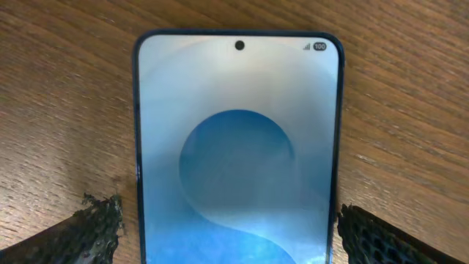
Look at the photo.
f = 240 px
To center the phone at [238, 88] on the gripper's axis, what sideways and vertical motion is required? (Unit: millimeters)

Right by 2 millimeters, up by 49 millimeters

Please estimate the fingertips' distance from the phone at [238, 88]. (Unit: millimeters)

About 51 millimeters

